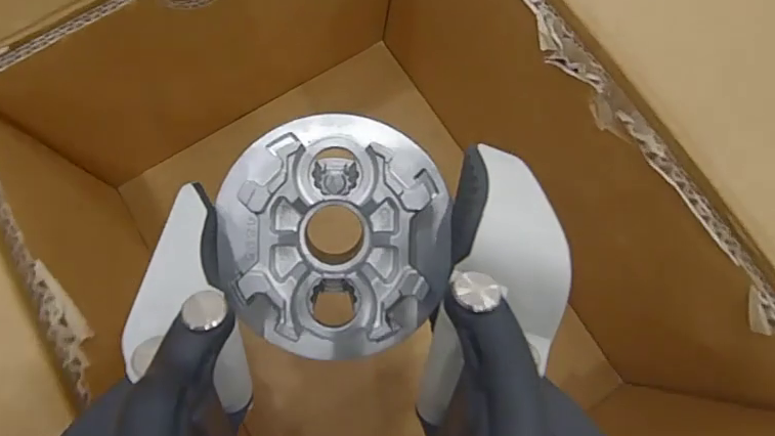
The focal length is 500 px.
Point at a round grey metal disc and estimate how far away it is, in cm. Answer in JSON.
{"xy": [273, 238], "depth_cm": 11.7}
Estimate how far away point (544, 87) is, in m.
0.238
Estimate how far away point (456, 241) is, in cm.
9.8
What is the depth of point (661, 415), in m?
0.257
